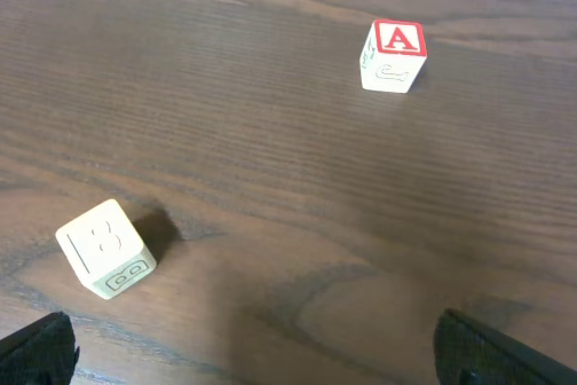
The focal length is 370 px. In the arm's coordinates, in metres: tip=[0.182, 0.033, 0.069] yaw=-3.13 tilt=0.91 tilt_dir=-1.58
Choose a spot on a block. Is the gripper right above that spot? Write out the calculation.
Block: pixel (110, 258)
Going straight down, the gripper lands at: (244, 366)
Error right in the picture ≈ -0.058 m
Error up in the picture ≈ 0.040 m
Picture right, in the arm's axes = (cos(yaw), sin(yaw)) = (cos(-3.13), sin(-3.13)) = (-1.000, -0.012)
Picture up, in the arm's axes = (-sin(yaw), cos(yaw)) = (0.012, -1.000)
Move = error right × picture right + error up × picture up = -0.058 × (-1.000, -0.012) + 0.040 × (0.012, -1.000) = (0.058, -0.039) m
Goal = tip + move = (0.182, 0.033) + (0.058, -0.039) = (0.240, -0.006) m
Distance to move = √(0.058² + (-0.039)²) = 0.070 m
Lined up (within 0.02 m)? 0.070 ≥ 0.02, so no
